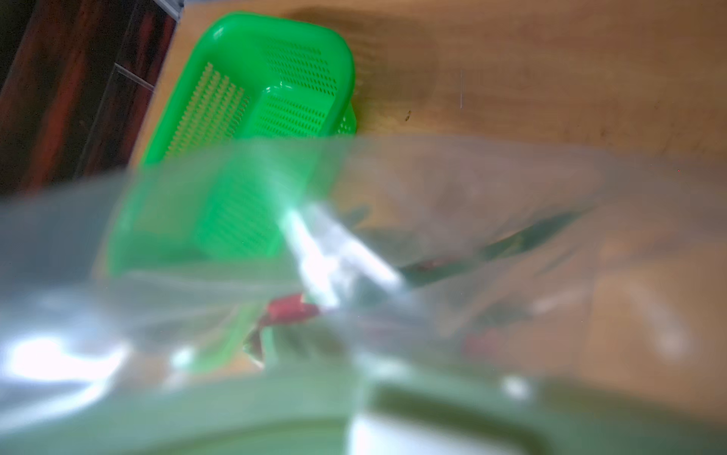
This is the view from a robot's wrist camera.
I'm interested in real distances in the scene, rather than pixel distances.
> How distant is the spot at pixel <301, 405> from the spot at pixel <201, 154>?
Approx. 42.7 centimetres
> whats closer to the camera the spot at pixel <201, 154> or the spot at pixel <301, 405>
The spot at pixel <301, 405>
> Order the spot at pixel <99, 33> and the spot at pixel <461, 152> by distance to the camera: which is closest?
The spot at pixel <461, 152>
